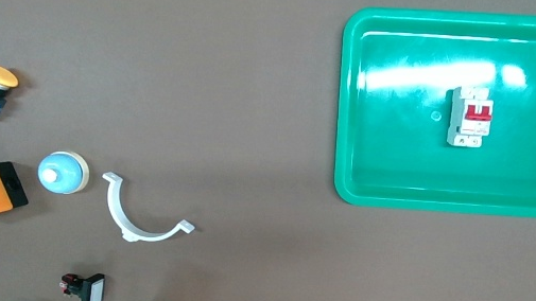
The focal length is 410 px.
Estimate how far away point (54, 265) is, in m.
0.656
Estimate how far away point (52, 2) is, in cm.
57.7
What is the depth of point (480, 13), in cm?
52.7
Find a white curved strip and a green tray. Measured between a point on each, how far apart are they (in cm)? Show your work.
White curved strip: pixel (132, 233), depth ≈ 61.7 cm
Green tray: pixel (405, 58), depth ≈ 56.3 cm
Difference across the image ≈ 47.2 cm
Depth difference = 61.7 - 56.3 = 5.4 cm
Distance = sqrt(difference across the image^2 + depth difference^2) = sqrt(47.2^2 + 5.4^2) = 47.5 cm
